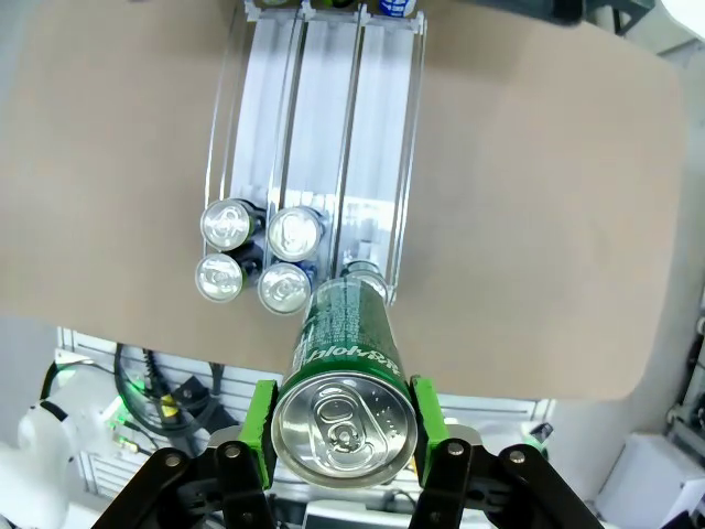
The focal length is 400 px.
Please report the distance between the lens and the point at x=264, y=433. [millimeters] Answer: From the viewpoint of this photo, the point at x=264, y=433 is 108 millimeters away.
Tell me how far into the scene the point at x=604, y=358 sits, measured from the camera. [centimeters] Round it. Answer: Looking through the camera, the point at x=604, y=358 is about 55 centimeters away.
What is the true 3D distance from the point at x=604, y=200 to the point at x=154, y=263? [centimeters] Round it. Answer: Going straight from the point at x=604, y=200 to the point at x=154, y=263 covers 66 centimeters.
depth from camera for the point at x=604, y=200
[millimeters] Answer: Looking through the camera, the point at x=604, y=200 is about 505 millimeters away.
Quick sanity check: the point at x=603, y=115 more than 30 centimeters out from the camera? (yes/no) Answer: yes
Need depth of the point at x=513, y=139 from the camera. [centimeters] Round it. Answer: The point at x=513, y=139 is at a depth of 49 centimeters.
